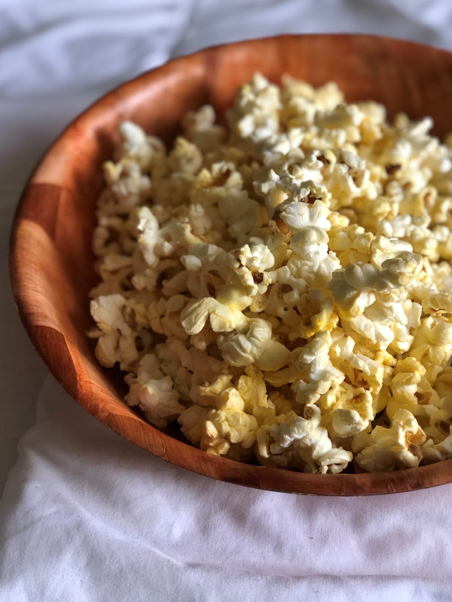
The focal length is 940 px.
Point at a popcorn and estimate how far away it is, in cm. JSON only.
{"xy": [394, 445], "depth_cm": 40.0}
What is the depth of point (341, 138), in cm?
50.3
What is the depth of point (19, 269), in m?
0.449
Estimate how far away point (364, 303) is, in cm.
40.7
